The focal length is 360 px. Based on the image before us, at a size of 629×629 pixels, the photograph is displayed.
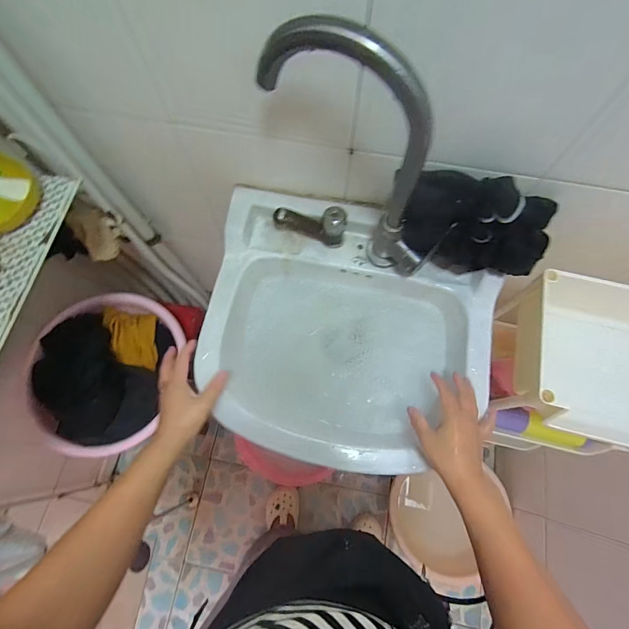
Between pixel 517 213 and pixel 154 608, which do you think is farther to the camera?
pixel 154 608

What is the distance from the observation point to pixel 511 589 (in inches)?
12.90

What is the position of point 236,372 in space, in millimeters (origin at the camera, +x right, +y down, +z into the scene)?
(-121, 89, 562)

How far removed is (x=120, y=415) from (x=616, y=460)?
1.04 metres

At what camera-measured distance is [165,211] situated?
2.390 feet

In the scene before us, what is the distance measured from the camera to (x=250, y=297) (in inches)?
24.14

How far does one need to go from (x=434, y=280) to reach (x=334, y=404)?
0.26 m

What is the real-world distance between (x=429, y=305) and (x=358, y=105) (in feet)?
1.03

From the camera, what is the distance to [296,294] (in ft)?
2.05

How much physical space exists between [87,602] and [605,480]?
3.121 feet

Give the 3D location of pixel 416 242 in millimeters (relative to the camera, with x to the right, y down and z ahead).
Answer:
(146, -103, 523)

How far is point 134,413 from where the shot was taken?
2.532 ft

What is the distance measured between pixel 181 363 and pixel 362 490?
96.5cm

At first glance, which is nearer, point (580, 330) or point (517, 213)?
point (517, 213)

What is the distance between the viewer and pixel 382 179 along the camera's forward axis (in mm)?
526

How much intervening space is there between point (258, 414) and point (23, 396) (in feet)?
1.99

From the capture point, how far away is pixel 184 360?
0.50 m

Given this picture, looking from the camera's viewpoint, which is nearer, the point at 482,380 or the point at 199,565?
the point at 482,380

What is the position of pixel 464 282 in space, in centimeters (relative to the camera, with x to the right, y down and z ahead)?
(24.8, -5.3, 60.0)

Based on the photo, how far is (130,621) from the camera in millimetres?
1152

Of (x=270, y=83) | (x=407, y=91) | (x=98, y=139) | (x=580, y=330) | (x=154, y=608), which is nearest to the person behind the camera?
(x=407, y=91)

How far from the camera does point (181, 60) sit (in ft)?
1.50

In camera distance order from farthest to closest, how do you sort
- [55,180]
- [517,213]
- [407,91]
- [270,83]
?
[55,180], [517,213], [270,83], [407,91]
